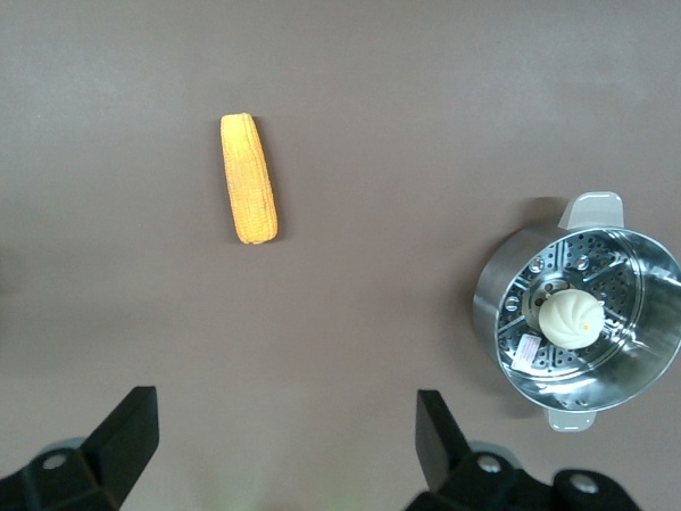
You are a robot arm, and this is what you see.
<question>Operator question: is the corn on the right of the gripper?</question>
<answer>Nope</answer>
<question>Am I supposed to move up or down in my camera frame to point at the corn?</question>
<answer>Head up to aim at the corn.</answer>
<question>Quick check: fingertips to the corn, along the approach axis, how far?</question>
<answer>Something like 35.6cm.</answer>
